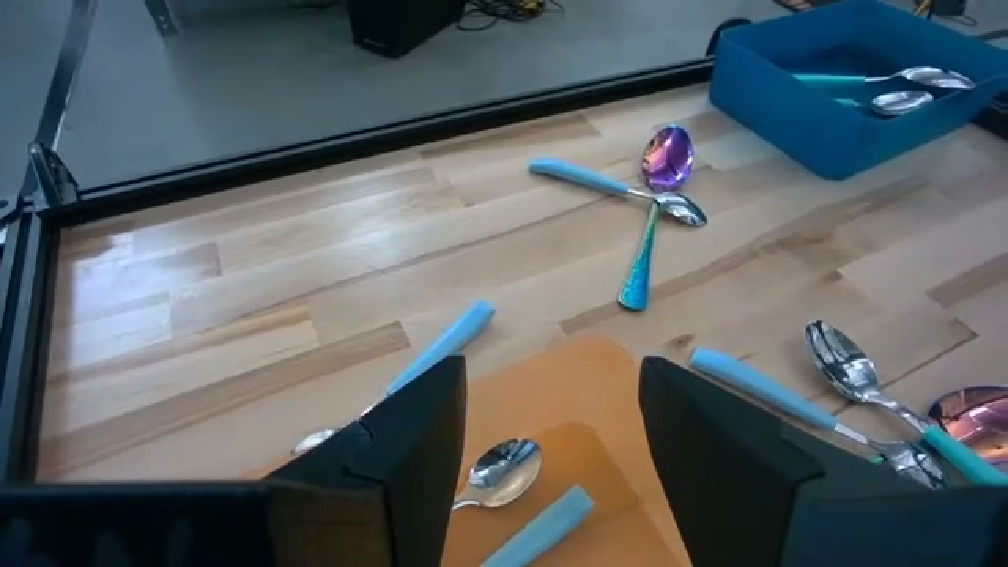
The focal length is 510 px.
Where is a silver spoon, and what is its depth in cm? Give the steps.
Position in the image: (506, 470)
Endpoints: (472, 504), (534, 442)
Span in the image = √((534 - 472)² + (504 - 442)²) = 88 px
Physical span ≈ 4.5 cm
Distance = focal length × physical span / span in the image = 510 × 4.5 / 88 = 26.1 cm
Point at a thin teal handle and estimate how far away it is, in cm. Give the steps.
Position in the image: (547, 166)
Endpoints: (531, 161), (629, 188)
Span in the image = √((629 - 531)² + (188 - 161)²) = 102 px
Physical span ≈ 8.7 cm
Distance = focal length × physical span / span in the image = 510 × 8.7 / 102 = 43.5 cm
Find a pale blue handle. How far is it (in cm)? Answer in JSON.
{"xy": [718, 364], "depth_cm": 31.7}
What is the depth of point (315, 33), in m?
2.522
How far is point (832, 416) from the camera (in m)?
0.306
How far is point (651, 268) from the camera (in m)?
0.381
